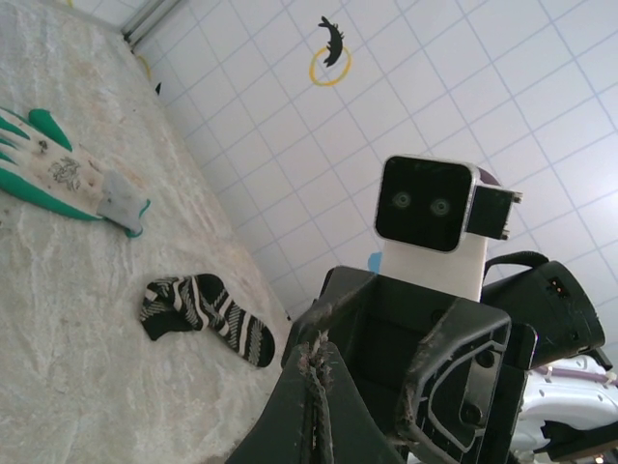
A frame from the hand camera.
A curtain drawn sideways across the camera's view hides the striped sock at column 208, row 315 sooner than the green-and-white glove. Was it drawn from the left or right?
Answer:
Right
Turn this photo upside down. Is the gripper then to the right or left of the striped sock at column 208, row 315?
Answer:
Left
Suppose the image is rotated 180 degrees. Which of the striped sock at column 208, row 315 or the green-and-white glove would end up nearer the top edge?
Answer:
The striped sock
